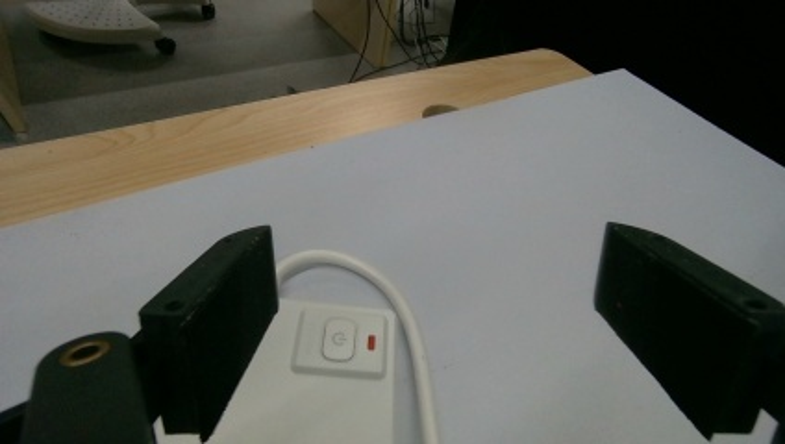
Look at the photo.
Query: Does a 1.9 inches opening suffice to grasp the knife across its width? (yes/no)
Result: This photo doesn't show any knife.
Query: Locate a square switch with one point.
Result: (339, 343)
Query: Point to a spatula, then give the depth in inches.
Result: I can't spot any spatula.
